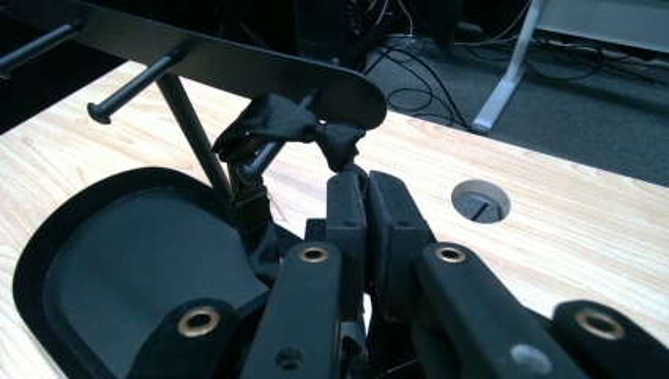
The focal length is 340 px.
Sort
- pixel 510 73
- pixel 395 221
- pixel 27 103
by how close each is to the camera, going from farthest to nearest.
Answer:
pixel 510 73
pixel 27 103
pixel 395 221

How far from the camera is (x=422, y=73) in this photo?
5.157 ft

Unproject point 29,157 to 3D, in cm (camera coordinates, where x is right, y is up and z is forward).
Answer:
(-35.7, 3.8, 39.9)

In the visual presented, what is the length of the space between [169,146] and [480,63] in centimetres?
156.2

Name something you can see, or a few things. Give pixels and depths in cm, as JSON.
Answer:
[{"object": "black strap", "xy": [292, 122], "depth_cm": 10.3}]

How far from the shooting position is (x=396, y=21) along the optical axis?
66.06 inches

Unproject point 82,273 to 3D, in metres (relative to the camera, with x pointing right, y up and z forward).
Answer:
(-0.212, -0.071, 0.287)

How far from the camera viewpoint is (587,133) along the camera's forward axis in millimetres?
1240

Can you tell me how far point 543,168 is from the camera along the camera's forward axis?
1.054 ft

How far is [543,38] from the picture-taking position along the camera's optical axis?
1614 mm

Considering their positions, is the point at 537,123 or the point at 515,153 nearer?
the point at 515,153

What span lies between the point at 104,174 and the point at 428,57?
158.6 cm

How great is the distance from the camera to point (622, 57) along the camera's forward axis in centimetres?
150.7

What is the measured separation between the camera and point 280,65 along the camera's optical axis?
118 mm

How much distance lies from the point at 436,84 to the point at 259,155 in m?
1.556

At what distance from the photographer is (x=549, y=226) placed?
28.0 cm

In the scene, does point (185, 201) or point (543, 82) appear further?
point (543, 82)

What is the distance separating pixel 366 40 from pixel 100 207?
1.492 metres
